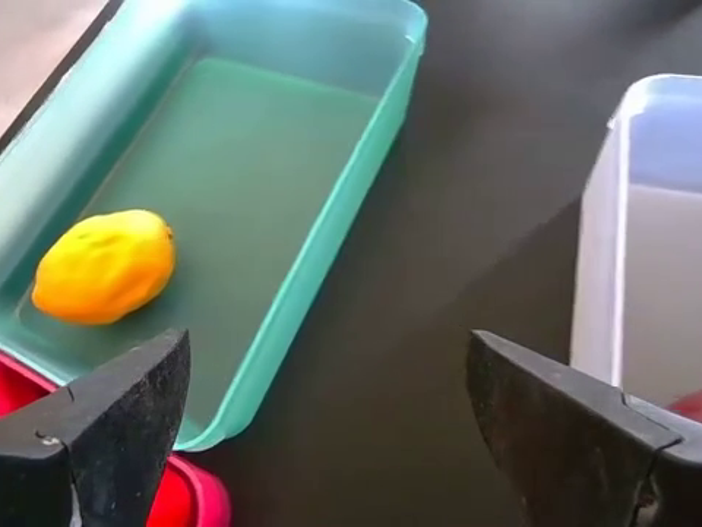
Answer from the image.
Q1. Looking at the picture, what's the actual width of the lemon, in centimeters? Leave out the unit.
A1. 7.0

